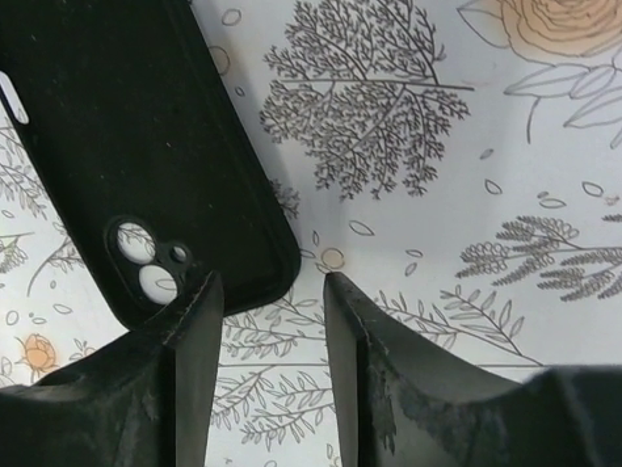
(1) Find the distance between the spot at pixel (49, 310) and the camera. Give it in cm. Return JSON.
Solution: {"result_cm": 21.1}
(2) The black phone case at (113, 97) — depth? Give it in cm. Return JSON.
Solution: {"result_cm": 16.4}
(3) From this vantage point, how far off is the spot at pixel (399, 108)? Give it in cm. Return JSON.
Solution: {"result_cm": 14.7}
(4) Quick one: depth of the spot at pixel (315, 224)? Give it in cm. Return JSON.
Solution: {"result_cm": 16.5}
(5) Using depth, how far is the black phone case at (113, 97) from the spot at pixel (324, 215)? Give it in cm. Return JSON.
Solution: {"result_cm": 8.0}
